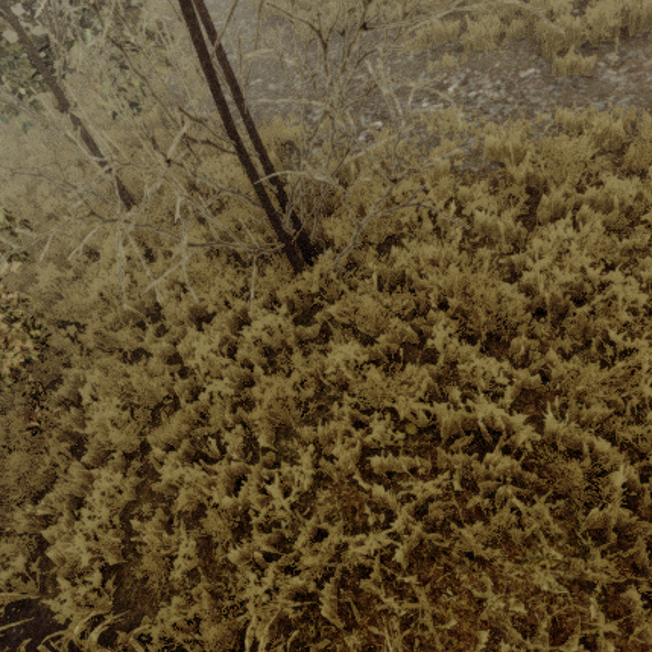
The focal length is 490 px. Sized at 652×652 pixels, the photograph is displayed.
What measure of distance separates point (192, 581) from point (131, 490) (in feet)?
4.26

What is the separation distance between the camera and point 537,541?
4101 mm

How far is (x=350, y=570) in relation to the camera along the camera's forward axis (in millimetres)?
4164

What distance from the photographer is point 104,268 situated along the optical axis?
7.25 meters

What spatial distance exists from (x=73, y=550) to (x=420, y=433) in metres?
3.64

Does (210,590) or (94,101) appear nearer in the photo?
(210,590)

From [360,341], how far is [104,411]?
3.24 metres

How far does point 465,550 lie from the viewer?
4.08 metres

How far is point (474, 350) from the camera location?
5.05 meters

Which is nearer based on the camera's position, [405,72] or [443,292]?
[443,292]

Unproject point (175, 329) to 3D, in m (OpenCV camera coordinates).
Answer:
(-2.04, 0.05, 6.38)

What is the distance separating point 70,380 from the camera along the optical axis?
20.3 ft

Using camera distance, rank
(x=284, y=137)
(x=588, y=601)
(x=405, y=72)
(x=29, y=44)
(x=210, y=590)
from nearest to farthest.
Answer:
(x=588, y=601), (x=210, y=590), (x=29, y=44), (x=284, y=137), (x=405, y=72)

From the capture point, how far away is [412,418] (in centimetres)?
475

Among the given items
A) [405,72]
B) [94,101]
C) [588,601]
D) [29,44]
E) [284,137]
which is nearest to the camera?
[588,601]

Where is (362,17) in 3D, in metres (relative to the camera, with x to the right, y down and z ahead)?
(0.24, -2.21, 3.82)

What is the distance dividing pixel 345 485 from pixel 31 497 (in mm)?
3871

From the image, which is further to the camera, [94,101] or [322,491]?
[94,101]

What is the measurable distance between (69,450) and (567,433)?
557cm

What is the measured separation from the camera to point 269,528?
182 inches

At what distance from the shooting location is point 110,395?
5.41 meters

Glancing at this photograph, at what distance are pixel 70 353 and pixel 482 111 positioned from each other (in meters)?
6.96

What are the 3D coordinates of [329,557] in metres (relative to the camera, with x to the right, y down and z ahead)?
(0.02, 2.09, 4.22)
